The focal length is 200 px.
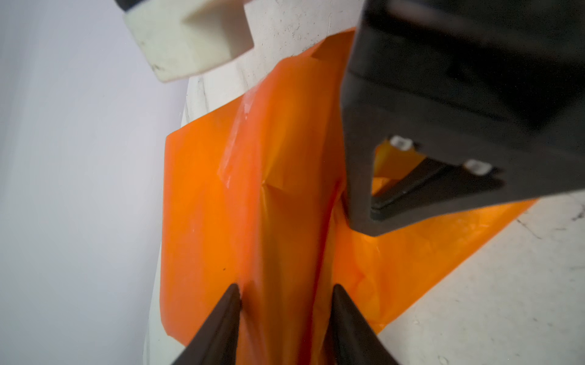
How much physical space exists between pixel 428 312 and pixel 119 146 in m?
0.445

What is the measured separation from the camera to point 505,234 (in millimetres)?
95

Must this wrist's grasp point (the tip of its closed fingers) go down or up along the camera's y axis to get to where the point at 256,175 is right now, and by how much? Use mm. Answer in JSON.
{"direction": "up", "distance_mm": 53}

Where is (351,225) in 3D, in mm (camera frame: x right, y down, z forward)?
(32, 21, 104)

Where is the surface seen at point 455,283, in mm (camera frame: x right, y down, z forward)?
(86, 49, 105)

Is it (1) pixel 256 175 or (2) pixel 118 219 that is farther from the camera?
(2) pixel 118 219

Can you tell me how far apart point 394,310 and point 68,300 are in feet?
1.465

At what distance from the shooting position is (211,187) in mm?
126

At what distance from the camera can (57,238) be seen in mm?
298

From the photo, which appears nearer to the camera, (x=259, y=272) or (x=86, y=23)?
(x=259, y=272)

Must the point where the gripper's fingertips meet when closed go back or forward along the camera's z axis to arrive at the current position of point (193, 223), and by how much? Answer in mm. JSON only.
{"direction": "forward", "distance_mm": 37}

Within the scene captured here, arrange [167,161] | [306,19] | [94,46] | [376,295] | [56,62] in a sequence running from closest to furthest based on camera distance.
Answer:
[376,295], [167,161], [306,19], [56,62], [94,46]

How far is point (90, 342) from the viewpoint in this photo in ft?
1.069

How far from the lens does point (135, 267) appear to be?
1.195 ft

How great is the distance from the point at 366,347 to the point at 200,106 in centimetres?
37.2

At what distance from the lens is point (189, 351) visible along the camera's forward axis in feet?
0.200

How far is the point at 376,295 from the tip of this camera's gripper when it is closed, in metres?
0.055

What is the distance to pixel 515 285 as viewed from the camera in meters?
0.091

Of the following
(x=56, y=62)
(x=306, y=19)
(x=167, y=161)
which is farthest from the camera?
(x=56, y=62)

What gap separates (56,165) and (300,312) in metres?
0.410

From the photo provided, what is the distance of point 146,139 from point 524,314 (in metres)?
0.471

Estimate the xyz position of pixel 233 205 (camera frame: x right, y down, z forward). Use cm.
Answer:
(-2.9, 1.2, 10.8)

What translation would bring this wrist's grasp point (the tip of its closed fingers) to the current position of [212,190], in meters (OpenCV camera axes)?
(-0.046, -0.045, 0.030)

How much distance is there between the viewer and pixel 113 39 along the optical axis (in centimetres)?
33.3

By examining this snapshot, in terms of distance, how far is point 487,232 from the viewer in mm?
97

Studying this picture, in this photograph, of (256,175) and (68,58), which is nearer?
(256,175)

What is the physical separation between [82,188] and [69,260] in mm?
102
